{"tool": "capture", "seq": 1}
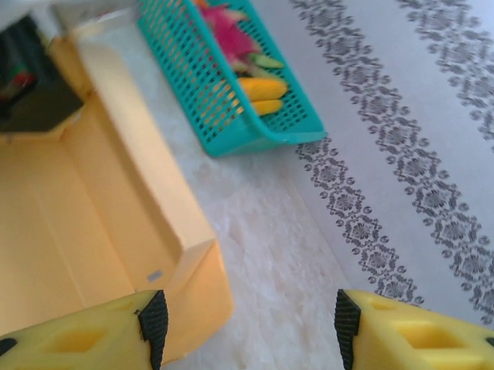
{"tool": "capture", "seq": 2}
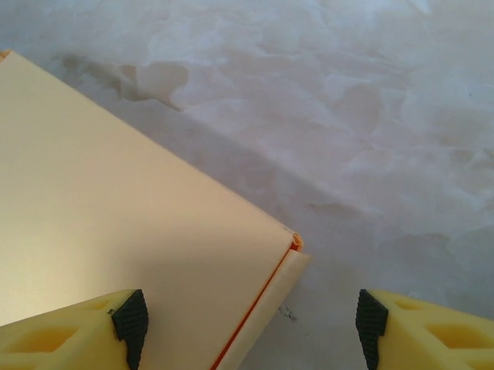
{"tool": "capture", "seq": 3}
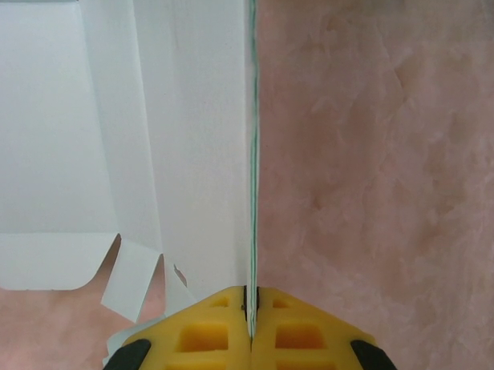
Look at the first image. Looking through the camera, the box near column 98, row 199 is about 0.24 m away.
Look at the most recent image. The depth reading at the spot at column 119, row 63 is 0.19 m.
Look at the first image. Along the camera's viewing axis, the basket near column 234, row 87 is 0.35 m out.
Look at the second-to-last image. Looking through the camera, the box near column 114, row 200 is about 0.11 m away.
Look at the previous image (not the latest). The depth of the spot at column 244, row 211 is 0.10 m.
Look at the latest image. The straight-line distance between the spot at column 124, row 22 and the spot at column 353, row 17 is 0.19 m.
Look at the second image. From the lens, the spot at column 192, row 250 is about 0.10 m away.
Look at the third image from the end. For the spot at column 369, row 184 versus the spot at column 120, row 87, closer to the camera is the spot at column 120, row 87.
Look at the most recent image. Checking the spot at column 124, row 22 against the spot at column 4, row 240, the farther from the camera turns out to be the spot at column 4, row 240.
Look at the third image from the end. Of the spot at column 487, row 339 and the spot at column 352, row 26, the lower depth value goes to the spot at column 487, row 339.
